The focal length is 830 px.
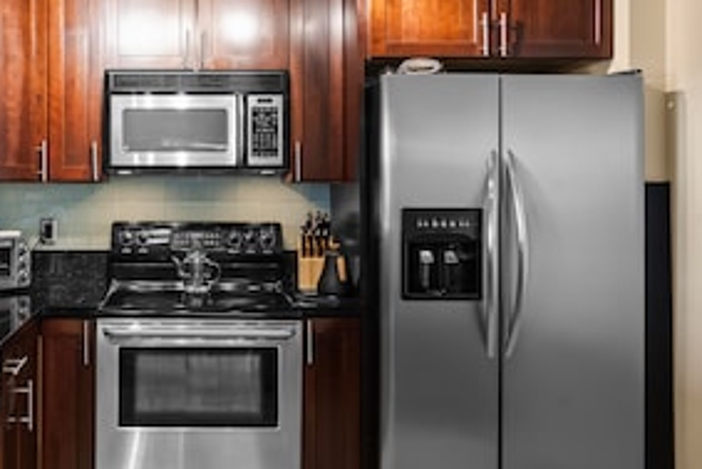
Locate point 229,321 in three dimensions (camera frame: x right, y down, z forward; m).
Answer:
(-0.45, 0.32, 3.04)

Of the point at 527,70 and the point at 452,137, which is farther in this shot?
the point at 527,70

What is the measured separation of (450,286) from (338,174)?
66cm

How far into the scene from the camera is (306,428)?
3152 millimetres

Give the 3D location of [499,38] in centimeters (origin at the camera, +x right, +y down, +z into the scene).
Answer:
(54, -74, 322)

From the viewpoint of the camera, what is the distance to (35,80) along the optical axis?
3.17m

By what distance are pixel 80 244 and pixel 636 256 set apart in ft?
7.35

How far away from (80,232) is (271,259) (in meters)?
0.87

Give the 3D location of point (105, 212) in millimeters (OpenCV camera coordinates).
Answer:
(-1109, -99, 3617)

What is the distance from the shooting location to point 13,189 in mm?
3539

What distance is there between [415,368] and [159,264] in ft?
4.19

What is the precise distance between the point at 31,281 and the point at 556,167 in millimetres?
2155

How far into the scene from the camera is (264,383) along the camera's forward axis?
3096mm

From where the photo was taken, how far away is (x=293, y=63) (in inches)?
132

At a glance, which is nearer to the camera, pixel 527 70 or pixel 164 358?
pixel 164 358

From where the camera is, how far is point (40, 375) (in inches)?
116

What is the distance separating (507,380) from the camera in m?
3.05

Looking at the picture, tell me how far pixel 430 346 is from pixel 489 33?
3.88 feet

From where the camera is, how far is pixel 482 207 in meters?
3.02

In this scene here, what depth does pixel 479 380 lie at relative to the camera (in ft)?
9.98
